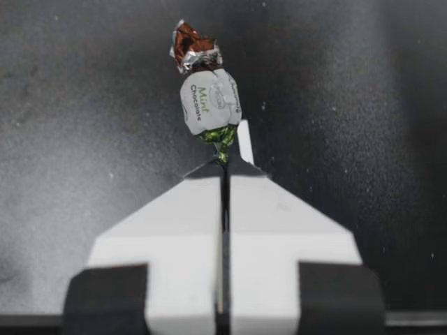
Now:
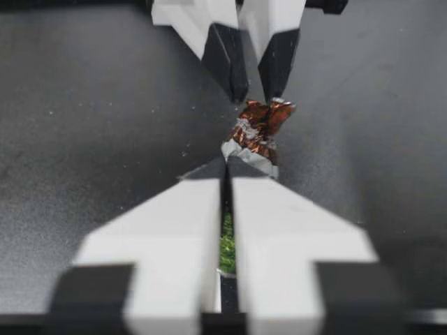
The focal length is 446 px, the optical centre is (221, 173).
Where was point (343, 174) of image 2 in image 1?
[376, 49]
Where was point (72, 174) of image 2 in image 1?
[92, 84]
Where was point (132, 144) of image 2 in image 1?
[147, 43]
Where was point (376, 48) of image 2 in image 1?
out of view
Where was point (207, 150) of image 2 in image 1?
[226, 40]
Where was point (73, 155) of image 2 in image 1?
[89, 64]
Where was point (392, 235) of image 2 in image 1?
[431, 112]
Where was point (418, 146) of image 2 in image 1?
out of view
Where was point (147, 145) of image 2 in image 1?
[163, 42]
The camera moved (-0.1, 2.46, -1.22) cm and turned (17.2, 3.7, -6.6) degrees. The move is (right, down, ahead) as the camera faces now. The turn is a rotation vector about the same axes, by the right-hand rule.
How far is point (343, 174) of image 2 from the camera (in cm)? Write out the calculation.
In image 1: (376, 49)
Lens distortion: small
With the camera's turn undone = (376, 49) rotated by (-17.2, -3.7, 6.6) degrees = (345, 203)
Parallax in y = 203 - 174 = 29 px
Pixels from centre = 203 - 173 = 30 px
Depth = (focal length * move down - pixels from centre * move ahead) / parallax = (446 * 2.46 - 30 * (-1.22)) / 29 = (1097.16 - (-36.6)) / 29 = 1133.76 / 29 = 39.1 cm
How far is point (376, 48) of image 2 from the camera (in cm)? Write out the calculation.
In image 1: out of view, so can't triangulate
Depth ≈ 49.7 cm
